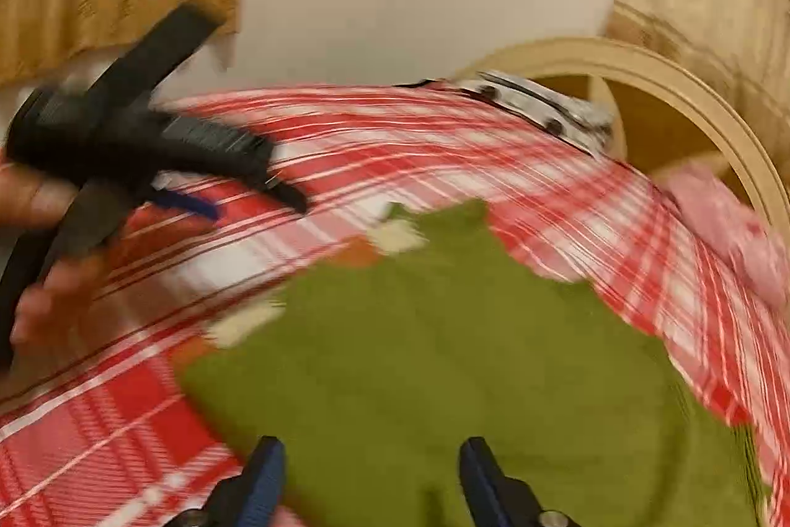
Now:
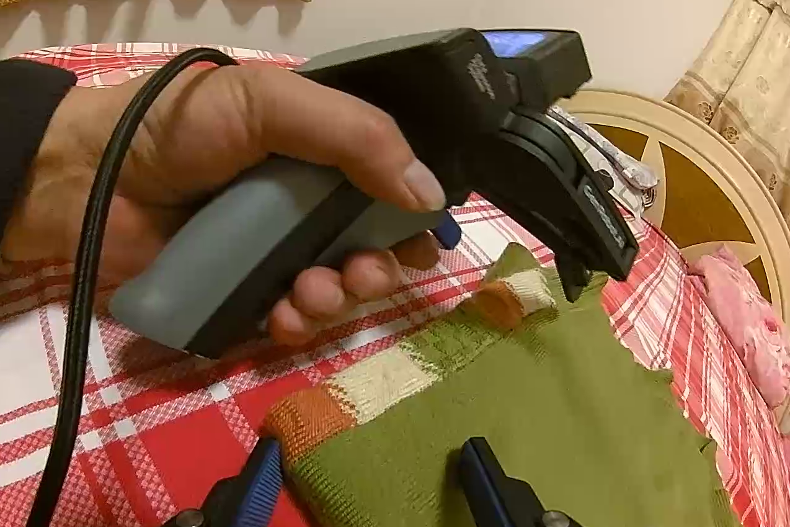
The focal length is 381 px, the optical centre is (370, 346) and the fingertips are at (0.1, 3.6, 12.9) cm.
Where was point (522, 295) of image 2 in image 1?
[384, 241]
